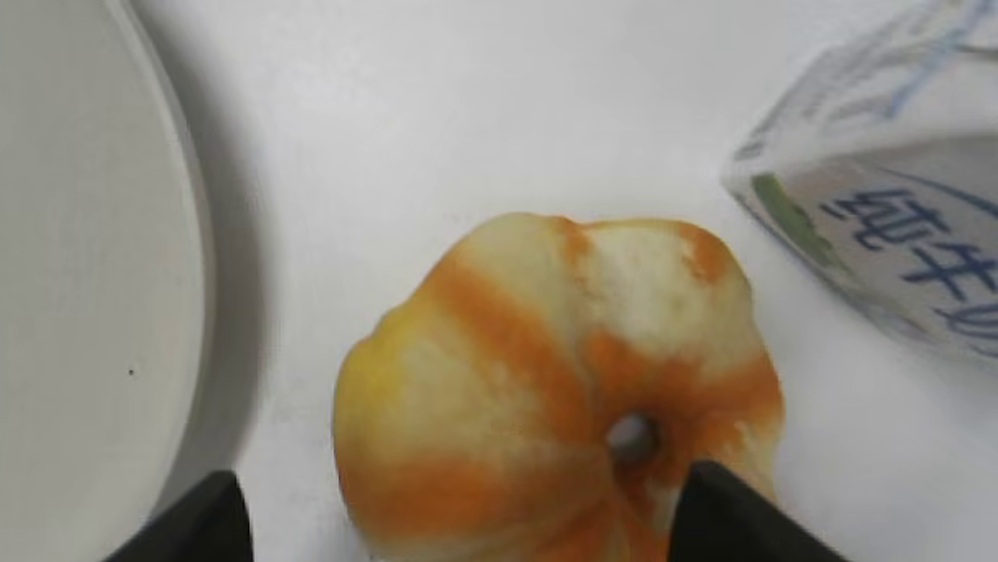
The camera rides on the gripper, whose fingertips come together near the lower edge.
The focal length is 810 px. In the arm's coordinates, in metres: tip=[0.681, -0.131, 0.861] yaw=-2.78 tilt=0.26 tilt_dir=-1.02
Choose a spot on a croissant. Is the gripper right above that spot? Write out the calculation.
Croissant: at (552, 433)
Spot straight below the gripper: (469, 487)
Error right in the picture: about 0.015 m
Error up in the picture: about 0.008 m
Picture right, in the arm's axes = (cos(yaw), sin(yaw)) = (cos(-2.78), sin(-2.78)) = (-0.935, -0.354)
Picture up, in the arm's axes = (-sin(yaw), cos(yaw)) = (0.354, -0.935)
Move = error right * picture right + error up * picture up = 0.015 * (-0.935, -0.354) + 0.008 * (0.354, -0.935) = (-0.011, -0.013) m
New position = tip + move = (0.681, -0.131) + (-0.011, -0.013) = (0.670, -0.144) m
Length of the move = sqrt((-0.011)^2 + (-0.013)^2) = 0.017 m
Lined up (within 0.02 m)? 0.017 < 0.02, so yes
